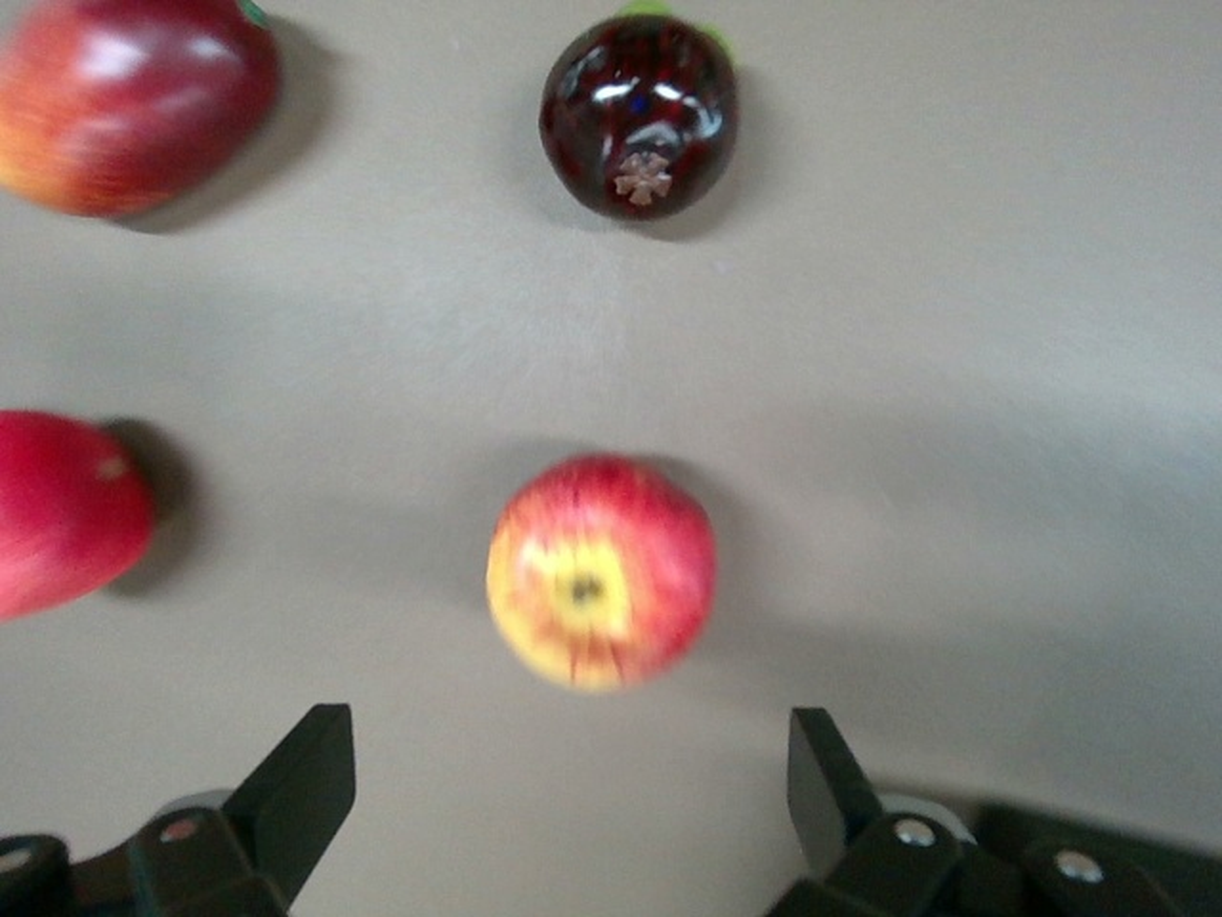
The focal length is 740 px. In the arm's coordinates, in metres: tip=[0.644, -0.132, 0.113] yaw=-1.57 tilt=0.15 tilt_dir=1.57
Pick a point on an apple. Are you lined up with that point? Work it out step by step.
Apple: pixel (604, 553)
Going straight down, the gripper lands at: (609, 660)
Error right in the picture ≈ -0.001 m
Error up in the picture ≈ 0.033 m
Picture right, in the arm's axes = (cos(yaw), sin(yaw)) = (cos(-1.57), sin(-1.57)) = (0.001, -1.000)
Picture up, in the arm's axes = (-sin(yaw), cos(yaw)) = (1.000, 0.001)
Move = error right × picture right + error up × picture up = -0.001 × (0.001, -1.000) + 0.033 × (1.000, 0.001) = (0.033, 0.001) m
Target = tip + move = (0.644, -0.132) + (0.033, 0.001) = (0.677, -0.131) m
Distance to move = √(0.033² + 0.001²) = 0.033 m
Lined up (within 0.02 m)? 0.033 ≥ 0.02, so no
